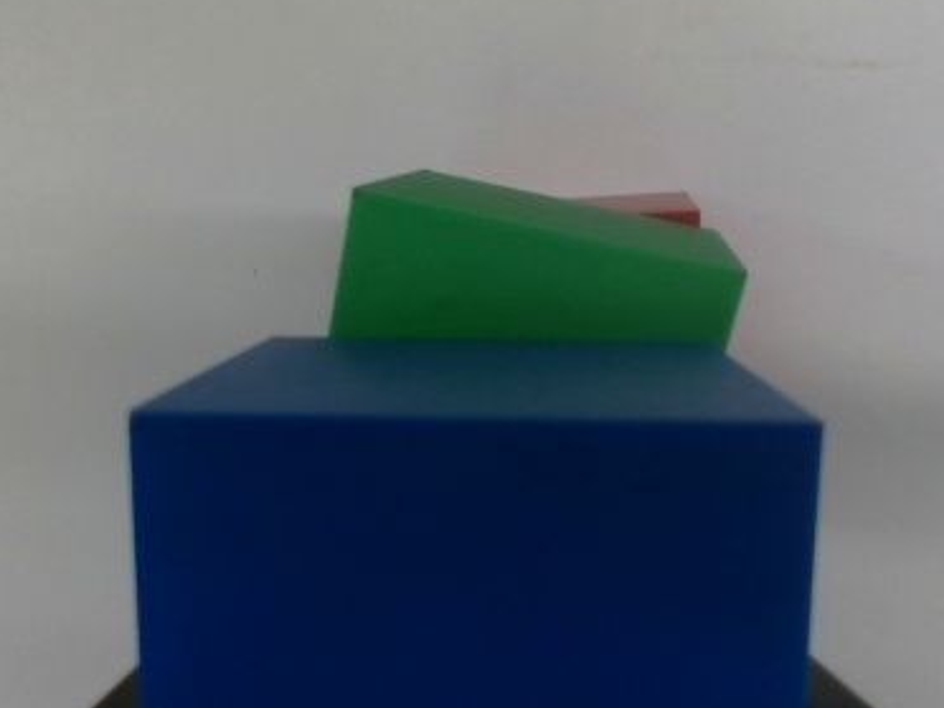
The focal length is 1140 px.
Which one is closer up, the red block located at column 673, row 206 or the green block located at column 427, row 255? green block
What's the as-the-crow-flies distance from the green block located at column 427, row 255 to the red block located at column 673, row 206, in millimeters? 92
